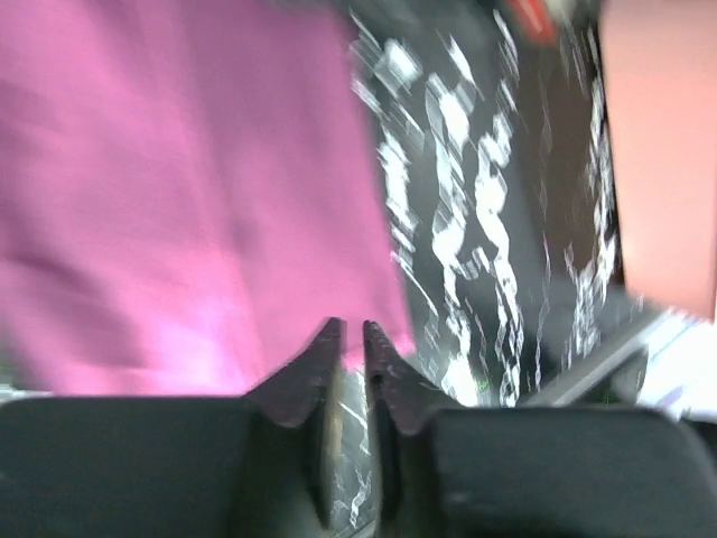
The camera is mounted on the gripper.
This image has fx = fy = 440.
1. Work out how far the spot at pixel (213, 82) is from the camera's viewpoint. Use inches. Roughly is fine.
About 7 in
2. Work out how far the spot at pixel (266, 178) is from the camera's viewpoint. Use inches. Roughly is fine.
About 8 in
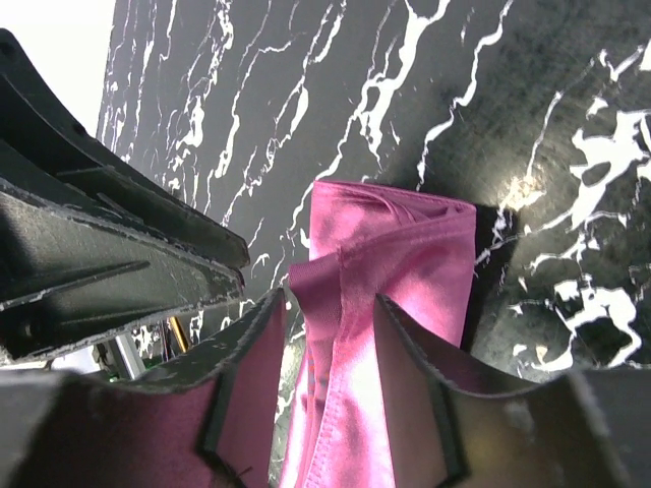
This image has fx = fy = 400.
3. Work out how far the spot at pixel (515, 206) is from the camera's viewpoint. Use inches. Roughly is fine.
About 6 in
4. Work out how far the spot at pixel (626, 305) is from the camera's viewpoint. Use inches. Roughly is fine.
About 5 in
